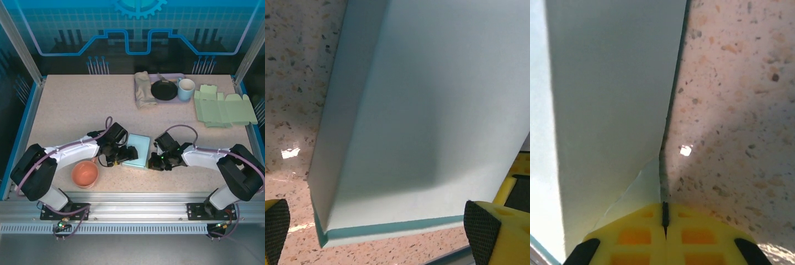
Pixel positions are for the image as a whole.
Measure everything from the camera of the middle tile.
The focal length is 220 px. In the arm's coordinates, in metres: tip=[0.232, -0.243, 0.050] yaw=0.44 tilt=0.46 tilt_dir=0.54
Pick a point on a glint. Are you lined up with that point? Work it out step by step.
Glint: pixel (289, 153)
Going straight down, the gripper lands at: (376, 211)
Offset right in the image: about -0.029 m
Offset up in the image: about 0.015 m
Image right, in the arm's axes = (cos(yaw), sin(yaw)) = (cos(0.44), sin(0.44)) = (0.905, 0.426)
Image up, in the arm's axes = (-sin(yaw), cos(yaw)) = (-0.426, 0.905)
Move = offset right * image right + offset up * image up = -0.029 * (0.905, 0.426) + 0.015 * (-0.426, 0.905) = (-0.033, 0.001) m
Goal = tip + move = (0.232, -0.243) + (-0.033, 0.001) = (0.199, -0.242) m
Distance to move = sqrt((-0.033)^2 + 0.001^2) = 0.033 m
Lined up (within 0.02 m)? 0.033 >= 0.02, so no
